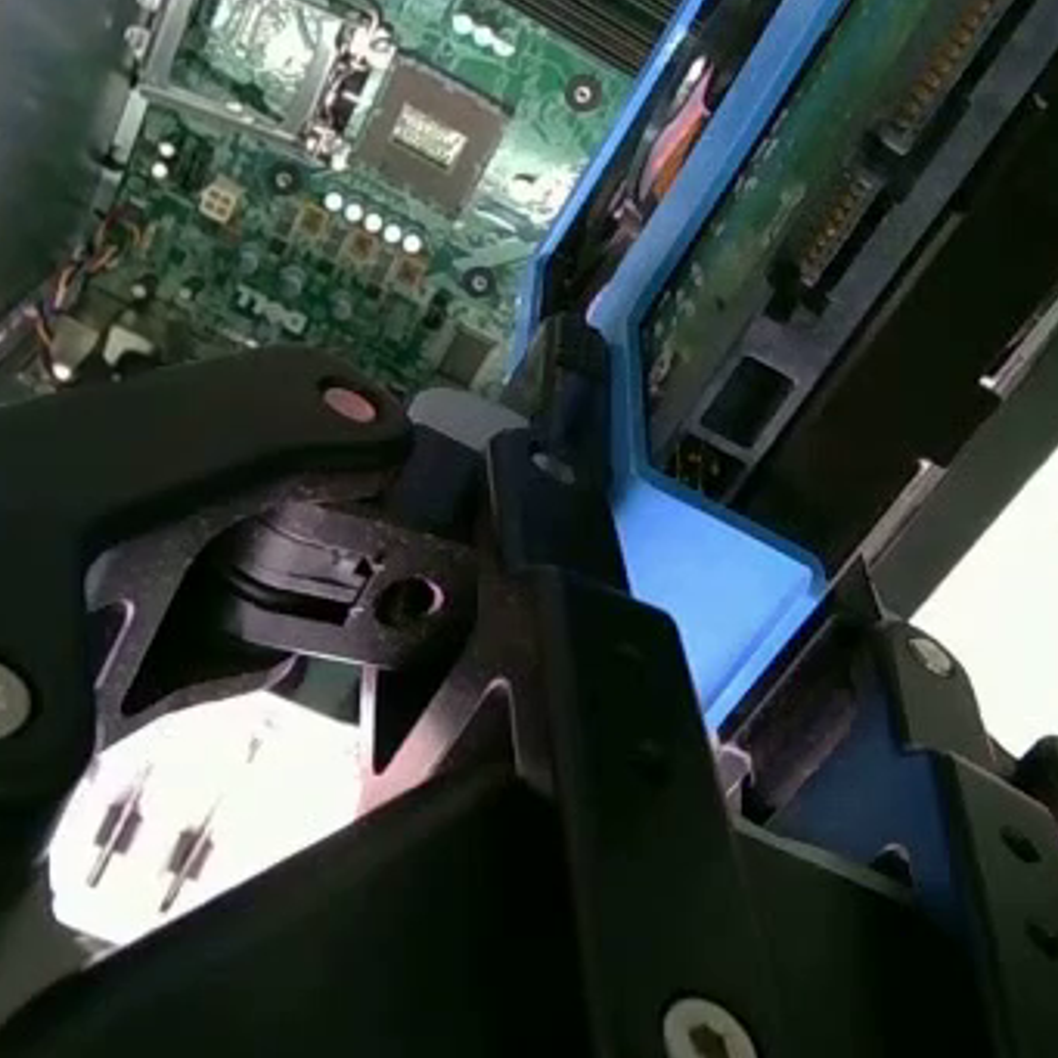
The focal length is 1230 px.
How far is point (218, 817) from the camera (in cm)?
58.2
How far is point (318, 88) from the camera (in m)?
0.396
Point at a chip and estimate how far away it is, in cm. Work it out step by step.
Position in the image: (432, 134)
Edges: (375, 106), (484, 166)
Span in the image = sqrt((484 - 375)^2 + (166 - 106)^2) = 124 px
Actual span ≈ 4.0 cm
Distance = focal length * actual span / span in the image = 1230 * 4.0 / 124 = 39.7 cm
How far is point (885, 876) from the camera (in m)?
0.105
